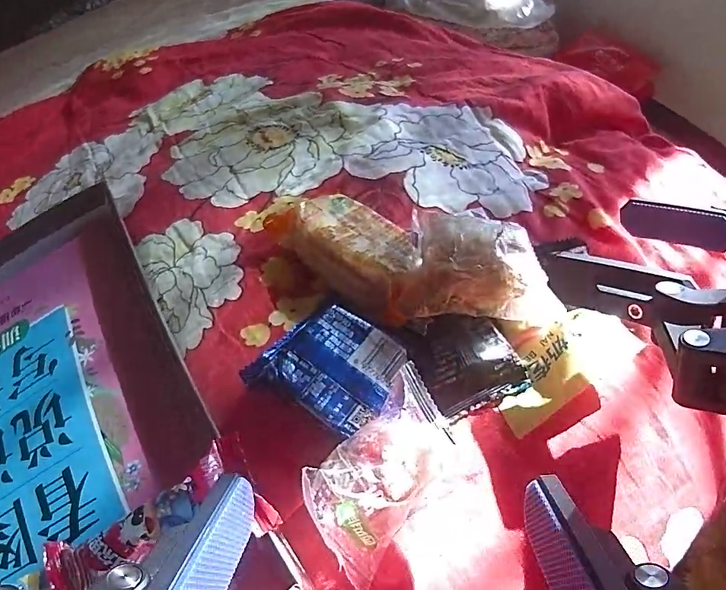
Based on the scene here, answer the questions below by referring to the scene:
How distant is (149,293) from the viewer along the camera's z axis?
8.77 inches

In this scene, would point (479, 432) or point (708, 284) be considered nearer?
point (479, 432)

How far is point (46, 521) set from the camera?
17.1 centimetres

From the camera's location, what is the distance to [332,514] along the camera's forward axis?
0.506ft

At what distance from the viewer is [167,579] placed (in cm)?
6.9

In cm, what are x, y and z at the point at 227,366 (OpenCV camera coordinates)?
(-6.9, 3.5, 22.9)

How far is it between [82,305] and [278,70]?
335mm

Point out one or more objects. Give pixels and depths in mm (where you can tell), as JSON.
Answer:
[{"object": "tray", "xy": [154, 327]}, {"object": "clear packet", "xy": [384, 495]}, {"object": "book", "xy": [23, 431], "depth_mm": 202}]

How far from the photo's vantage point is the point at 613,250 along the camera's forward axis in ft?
0.872

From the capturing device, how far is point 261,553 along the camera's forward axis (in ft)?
0.466

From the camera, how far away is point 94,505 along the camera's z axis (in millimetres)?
179

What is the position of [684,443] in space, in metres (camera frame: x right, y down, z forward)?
(0.161, 0.070, 0.186)

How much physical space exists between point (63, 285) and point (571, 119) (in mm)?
425

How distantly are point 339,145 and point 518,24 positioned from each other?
1.185 m

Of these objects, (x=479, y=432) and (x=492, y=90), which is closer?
(x=479, y=432)

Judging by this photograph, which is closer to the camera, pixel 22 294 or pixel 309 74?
pixel 22 294

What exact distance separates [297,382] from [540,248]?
169 millimetres

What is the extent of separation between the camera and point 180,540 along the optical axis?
8.1 cm
